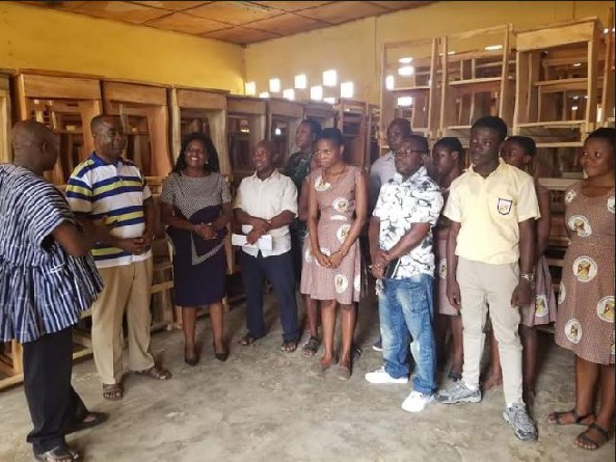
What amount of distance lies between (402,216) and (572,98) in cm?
327

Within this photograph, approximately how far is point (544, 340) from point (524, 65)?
2.05 m

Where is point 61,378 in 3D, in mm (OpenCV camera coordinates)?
(-1134, 680, 2258)

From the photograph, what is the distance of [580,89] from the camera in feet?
13.4

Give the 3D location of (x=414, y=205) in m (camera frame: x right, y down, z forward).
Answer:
(0.57, -0.14, 2.61)

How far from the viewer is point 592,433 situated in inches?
92.5

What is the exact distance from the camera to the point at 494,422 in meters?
2.59

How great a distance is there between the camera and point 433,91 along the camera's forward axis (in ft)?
12.9

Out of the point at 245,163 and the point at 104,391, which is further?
the point at 245,163

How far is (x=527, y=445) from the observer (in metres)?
2.38

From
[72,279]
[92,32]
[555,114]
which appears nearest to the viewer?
[72,279]

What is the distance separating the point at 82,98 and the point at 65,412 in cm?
191

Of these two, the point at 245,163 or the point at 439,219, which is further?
the point at 245,163

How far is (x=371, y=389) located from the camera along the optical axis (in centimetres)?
296

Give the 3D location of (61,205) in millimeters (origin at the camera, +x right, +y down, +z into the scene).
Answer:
(-1028, -108, 2046)

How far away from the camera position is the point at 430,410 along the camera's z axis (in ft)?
8.88

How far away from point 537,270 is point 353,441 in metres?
1.35

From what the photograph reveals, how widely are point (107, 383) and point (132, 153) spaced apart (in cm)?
189

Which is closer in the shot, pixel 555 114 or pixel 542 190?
pixel 542 190

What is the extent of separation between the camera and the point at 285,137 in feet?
15.7

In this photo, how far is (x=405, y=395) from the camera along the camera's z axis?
289 cm

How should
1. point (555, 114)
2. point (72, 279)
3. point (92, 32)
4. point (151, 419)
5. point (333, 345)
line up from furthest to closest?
point (92, 32) → point (555, 114) → point (333, 345) → point (151, 419) → point (72, 279)

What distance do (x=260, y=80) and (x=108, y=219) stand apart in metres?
7.57
